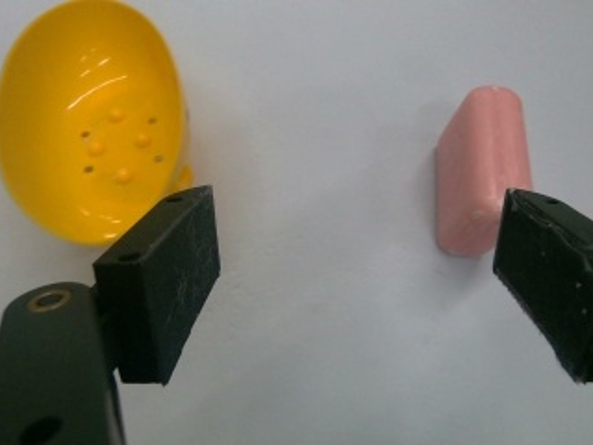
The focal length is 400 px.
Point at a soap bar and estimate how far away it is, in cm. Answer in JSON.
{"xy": [482, 167], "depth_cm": 18.4}
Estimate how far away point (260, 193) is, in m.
0.220
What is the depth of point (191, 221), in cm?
8.9
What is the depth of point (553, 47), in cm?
30.3
